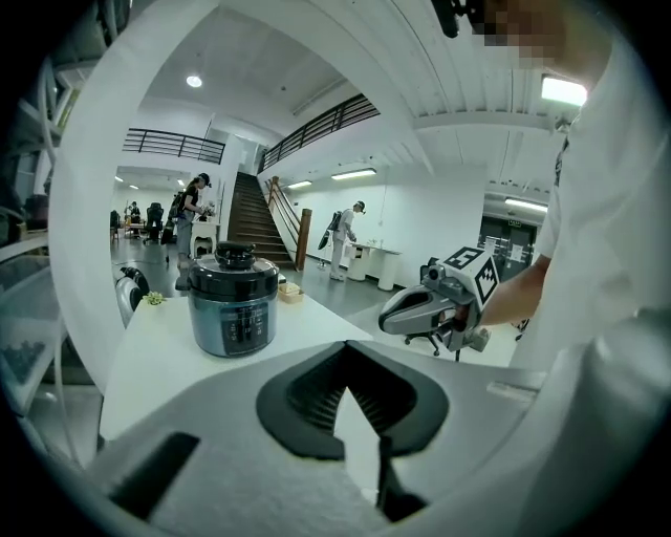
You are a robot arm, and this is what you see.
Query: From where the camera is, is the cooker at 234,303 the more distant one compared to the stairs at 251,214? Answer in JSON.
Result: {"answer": false}
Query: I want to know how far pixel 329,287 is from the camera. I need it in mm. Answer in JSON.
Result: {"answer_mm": 2616}
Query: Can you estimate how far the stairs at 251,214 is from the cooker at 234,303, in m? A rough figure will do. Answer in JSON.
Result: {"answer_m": 4.10}
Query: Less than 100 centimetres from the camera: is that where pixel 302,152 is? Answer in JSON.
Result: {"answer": false}
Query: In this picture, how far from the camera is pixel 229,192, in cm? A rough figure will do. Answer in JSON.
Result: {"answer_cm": 202}
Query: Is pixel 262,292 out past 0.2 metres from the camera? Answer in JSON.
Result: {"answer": true}
